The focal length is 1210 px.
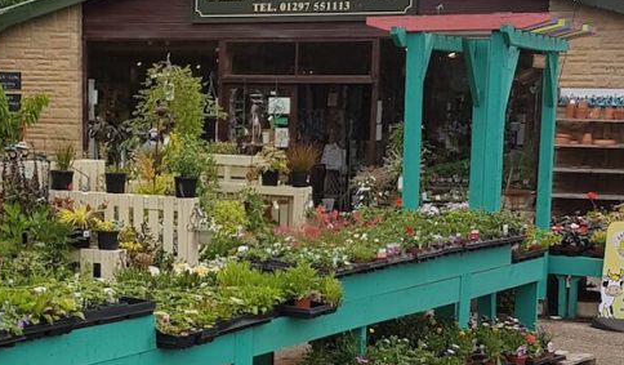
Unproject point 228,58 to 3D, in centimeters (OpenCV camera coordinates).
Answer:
(-120, -177, 1747)

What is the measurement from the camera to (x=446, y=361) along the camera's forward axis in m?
8.61

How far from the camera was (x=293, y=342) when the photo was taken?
748 cm

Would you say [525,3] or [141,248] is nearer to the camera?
[141,248]

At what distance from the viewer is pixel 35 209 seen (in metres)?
8.27

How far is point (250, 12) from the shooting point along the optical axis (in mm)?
17188

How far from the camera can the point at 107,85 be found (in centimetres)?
1833

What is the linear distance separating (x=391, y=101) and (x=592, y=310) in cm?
448

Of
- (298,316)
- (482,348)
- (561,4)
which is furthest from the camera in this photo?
(561,4)

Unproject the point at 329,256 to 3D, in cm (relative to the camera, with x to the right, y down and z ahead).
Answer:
(11, 48, 801)

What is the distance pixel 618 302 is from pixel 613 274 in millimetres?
316

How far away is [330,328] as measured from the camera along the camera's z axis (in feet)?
25.8

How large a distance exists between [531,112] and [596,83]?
52.2 inches

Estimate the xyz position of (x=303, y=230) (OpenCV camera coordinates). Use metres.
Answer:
(-0.06, 0.36, 9.19)

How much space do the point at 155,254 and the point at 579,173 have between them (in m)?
8.86

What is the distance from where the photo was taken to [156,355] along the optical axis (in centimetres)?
648

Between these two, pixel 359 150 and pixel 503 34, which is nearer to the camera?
pixel 503 34

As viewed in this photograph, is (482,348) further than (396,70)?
No

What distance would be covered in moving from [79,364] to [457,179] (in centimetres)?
1096

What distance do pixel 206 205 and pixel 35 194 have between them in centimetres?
156

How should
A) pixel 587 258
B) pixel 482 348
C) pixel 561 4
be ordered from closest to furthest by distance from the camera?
pixel 482 348, pixel 587 258, pixel 561 4

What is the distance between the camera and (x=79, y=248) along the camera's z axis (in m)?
8.16

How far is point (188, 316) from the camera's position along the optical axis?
6.60m
